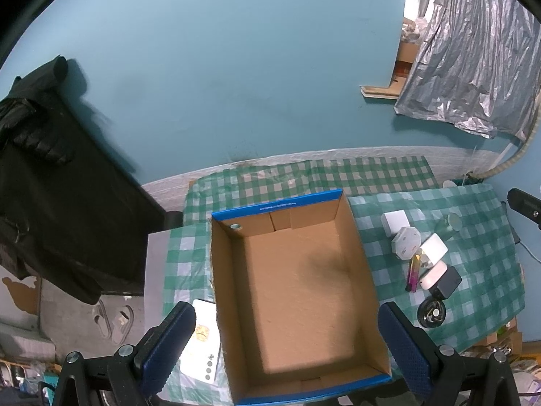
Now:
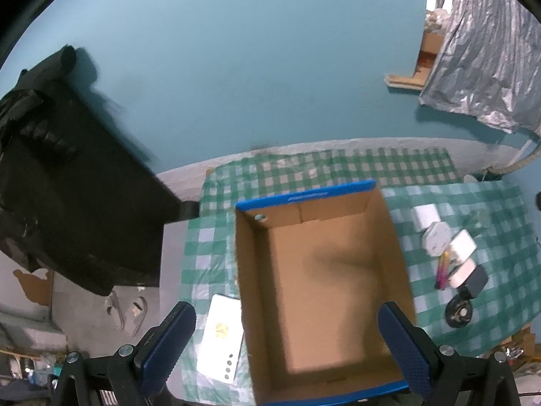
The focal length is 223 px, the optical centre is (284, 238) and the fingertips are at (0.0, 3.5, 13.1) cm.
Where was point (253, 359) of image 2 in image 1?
[229, 359]
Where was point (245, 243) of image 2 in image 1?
[221, 250]
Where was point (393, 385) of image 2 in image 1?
[362, 382]
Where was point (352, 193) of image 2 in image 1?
[320, 202]
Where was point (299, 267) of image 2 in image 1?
[273, 273]
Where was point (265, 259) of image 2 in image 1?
[241, 266]
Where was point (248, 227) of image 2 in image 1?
[225, 236]
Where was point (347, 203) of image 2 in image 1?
[316, 211]
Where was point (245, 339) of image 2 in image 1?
[222, 341]
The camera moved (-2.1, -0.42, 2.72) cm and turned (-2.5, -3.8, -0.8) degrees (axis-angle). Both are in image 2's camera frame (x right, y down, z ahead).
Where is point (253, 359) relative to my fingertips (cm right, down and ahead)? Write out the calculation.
Same point in image 1: (229, 359)
Lens distortion: large, but it has little effect on this depth
With the camera's turn undone = (229, 359) rotated by (2.5, 3.8, 0.8) degrees = (244, 344)
Shift in y = 344 - 359 = -15 px
Pixels from centre = 344 - 238 = 106 px
Depth = (focal length * move down - pixels from centre * move ahead) / shift = (223 * (-0.42) - 106 * 2.72) / (-15) = (-93.66 - 288.32) / (-15) = -381.98 / (-15) = 25.5 cm
Right of the camera ~ -4.0 cm
Down from the camera ~ 15.6 cm
Offset = (right, down, depth) - fingertips = (-4.0, 15.6, 25.5) - (0.0, 3.5, 13.1) = (-4.0, 12.1, 12.4) cm
Between the fingers? no
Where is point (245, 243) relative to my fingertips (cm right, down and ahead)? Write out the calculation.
Same point in image 1: (221, 250)
Lens distortion: small
With the camera's turn undone = (221, 250) rotated by (2.5, 3.8, 0.8) degrees = (237, 239)
Shift in x = 237 - 245 = -8 px, too small to triangulate
Depth ~ 34.1 cm
Right of the camera ~ -6.2 cm
Down from the camera ~ 0.7 cm
Offset = (right, down, depth) - fingertips = (-6.2, 0.7, 34.1) - (0.0, 3.5, 13.1) = (-6.2, -2.8, 21.0) cm
Between the fingers? no
